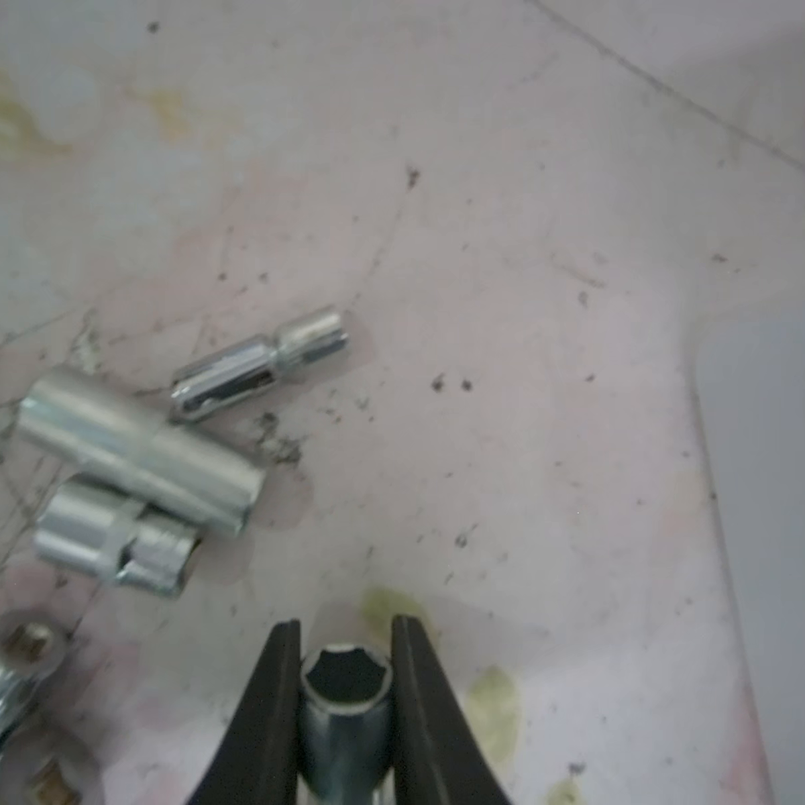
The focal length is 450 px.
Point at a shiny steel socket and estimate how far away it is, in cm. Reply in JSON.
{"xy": [237, 373], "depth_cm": 9.2}
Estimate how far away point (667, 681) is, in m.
0.109
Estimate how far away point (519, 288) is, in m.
0.101
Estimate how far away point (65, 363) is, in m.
0.101
